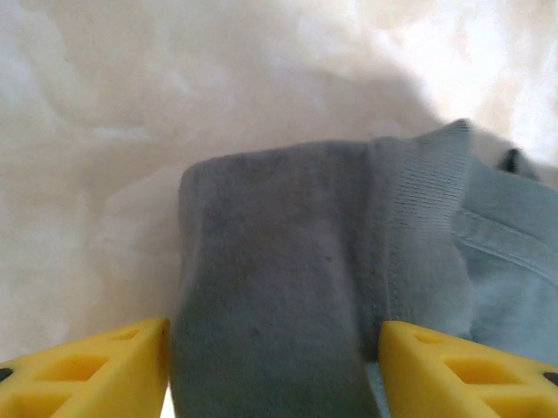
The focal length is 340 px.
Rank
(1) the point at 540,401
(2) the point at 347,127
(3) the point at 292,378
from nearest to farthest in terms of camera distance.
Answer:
(1) the point at 540,401
(3) the point at 292,378
(2) the point at 347,127

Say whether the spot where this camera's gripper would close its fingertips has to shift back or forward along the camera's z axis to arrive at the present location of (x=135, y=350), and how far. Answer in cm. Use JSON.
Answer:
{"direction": "back", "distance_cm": 2.1}

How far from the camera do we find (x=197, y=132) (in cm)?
9.9

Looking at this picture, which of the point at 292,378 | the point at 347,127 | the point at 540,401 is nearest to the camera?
the point at 540,401

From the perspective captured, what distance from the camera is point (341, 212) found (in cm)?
9.3

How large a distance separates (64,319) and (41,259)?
0.017 metres

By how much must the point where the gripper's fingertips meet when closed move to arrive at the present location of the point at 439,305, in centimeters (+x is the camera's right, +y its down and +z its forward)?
(4.6, -0.8, 0.1)

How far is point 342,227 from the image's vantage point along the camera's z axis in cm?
9.3

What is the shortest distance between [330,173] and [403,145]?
24 mm

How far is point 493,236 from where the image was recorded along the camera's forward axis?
11.4 centimetres

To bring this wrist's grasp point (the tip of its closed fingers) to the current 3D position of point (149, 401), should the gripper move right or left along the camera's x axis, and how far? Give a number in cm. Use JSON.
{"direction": "left", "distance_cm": 3.0}

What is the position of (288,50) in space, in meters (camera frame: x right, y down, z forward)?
(0.005, -0.050, 0.106)

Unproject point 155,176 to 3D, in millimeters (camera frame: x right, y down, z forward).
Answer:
(-33, -10, 96)

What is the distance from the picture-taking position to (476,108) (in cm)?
13.5

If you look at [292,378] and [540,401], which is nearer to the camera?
[540,401]

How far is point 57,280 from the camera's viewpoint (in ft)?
0.295

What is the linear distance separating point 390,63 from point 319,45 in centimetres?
2.8

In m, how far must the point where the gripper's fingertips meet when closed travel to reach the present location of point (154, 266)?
0.040

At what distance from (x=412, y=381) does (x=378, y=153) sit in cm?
5.8

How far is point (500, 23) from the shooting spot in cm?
13.5

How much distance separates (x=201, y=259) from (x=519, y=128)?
0.475 feet

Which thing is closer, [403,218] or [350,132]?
[403,218]

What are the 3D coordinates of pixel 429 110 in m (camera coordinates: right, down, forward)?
(0.058, -0.038, 0.127)

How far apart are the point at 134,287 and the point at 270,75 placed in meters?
0.075

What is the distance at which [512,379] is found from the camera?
0.210 ft

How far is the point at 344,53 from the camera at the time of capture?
0.113 meters

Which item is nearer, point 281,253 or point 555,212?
point 281,253
